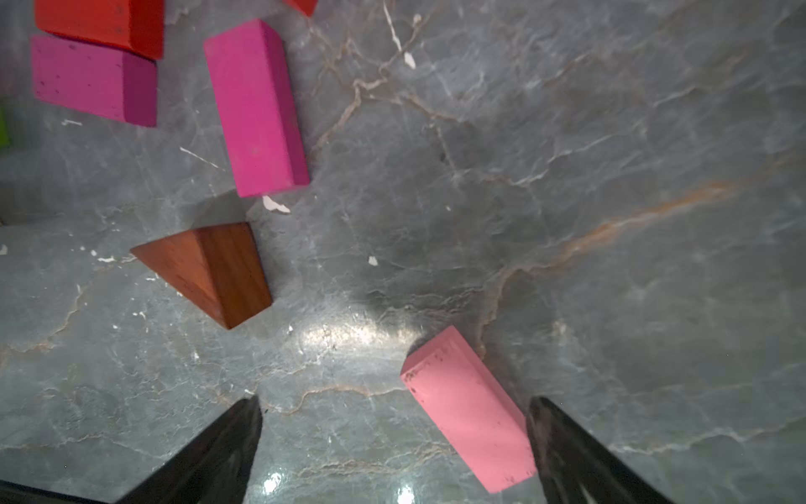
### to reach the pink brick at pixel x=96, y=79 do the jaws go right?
no

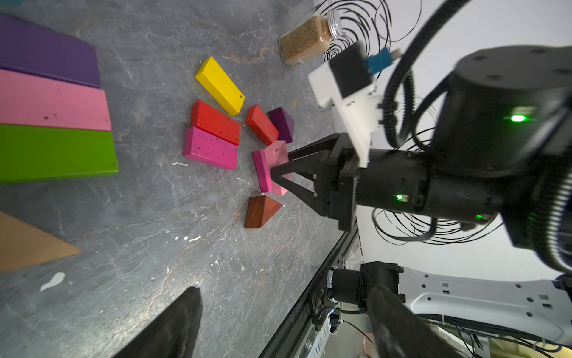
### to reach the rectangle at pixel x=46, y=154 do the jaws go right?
no

